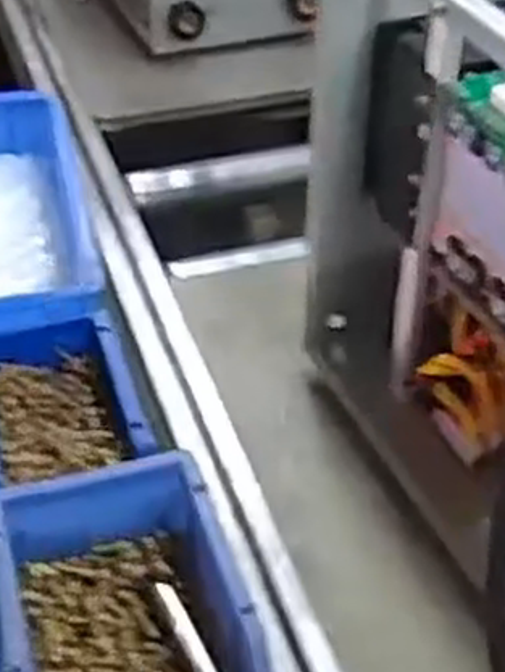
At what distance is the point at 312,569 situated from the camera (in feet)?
2.331

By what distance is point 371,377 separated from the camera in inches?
33.04

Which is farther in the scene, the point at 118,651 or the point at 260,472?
the point at 260,472

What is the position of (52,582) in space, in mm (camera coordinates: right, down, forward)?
(-109, 135, 632)

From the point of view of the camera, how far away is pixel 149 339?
896 millimetres

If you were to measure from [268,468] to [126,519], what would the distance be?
15.0cm

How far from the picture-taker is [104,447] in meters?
0.702

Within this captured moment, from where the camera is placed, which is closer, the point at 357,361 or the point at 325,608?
the point at 325,608

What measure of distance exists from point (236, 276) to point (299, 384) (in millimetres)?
146

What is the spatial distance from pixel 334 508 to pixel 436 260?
170 mm

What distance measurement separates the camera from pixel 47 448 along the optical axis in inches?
27.74

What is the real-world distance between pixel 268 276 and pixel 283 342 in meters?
0.086

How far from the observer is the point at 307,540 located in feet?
2.379

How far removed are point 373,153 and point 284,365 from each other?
7.22 inches

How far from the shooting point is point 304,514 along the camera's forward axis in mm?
743

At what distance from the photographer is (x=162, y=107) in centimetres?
117.3

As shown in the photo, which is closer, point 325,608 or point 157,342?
point 325,608

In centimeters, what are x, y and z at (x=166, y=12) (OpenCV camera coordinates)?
(-8.6, -32.7, 118.0)

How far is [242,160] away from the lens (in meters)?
1.098

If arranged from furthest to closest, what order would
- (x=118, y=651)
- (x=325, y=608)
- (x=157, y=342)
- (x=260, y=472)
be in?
(x=157, y=342), (x=260, y=472), (x=325, y=608), (x=118, y=651)

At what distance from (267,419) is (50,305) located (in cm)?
16.9

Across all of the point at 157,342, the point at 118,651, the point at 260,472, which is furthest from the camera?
the point at 157,342

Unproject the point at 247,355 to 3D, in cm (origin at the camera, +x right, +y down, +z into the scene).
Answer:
(-0.4, 1.5, 87.4)
